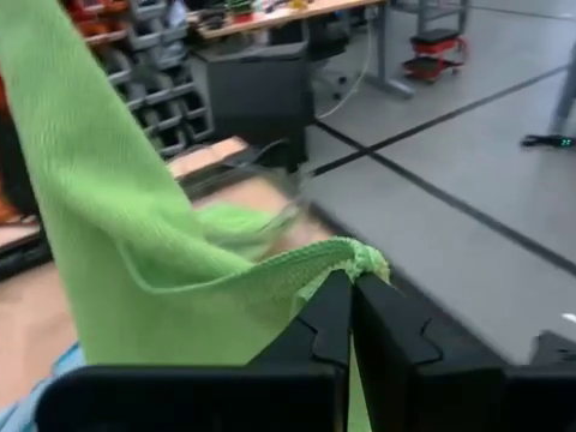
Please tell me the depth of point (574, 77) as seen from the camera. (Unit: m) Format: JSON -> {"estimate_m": 2.115}
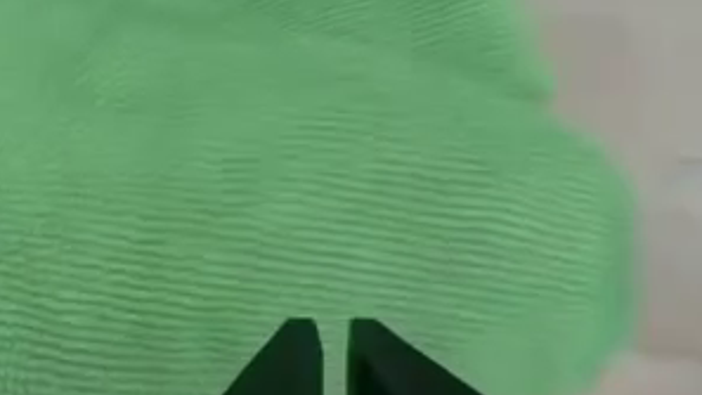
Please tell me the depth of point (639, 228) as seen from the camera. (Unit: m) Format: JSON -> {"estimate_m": 0.246}
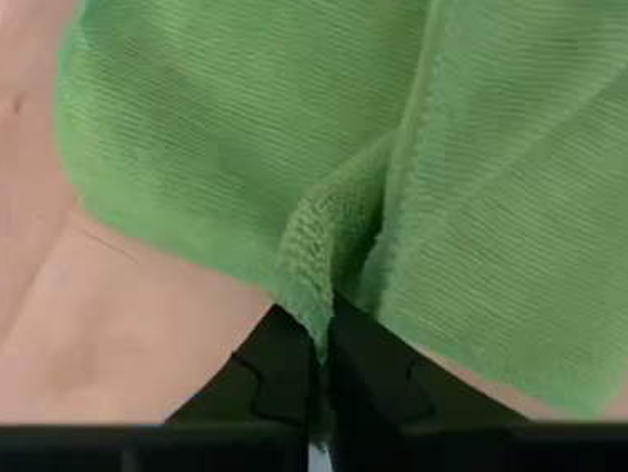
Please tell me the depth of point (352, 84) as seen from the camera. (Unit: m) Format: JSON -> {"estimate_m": 0.169}
